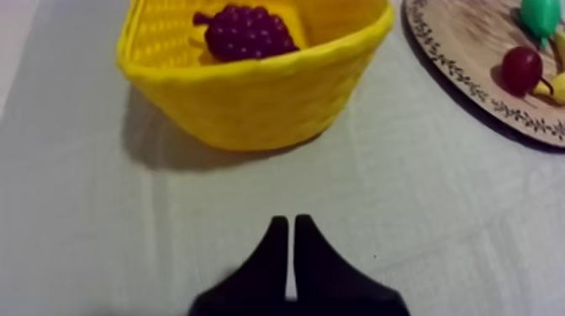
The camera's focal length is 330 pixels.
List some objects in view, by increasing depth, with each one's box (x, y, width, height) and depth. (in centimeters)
- yellow plastic basket: [118, 0, 275, 150], 20.2 cm
- red toy cherry: [501, 46, 42, 51], 26.4 cm
- purple toy grapes: [193, 4, 105, 57], 28.2 cm
- decorated round plate: [404, 0, 161, 148], 33.1 cm

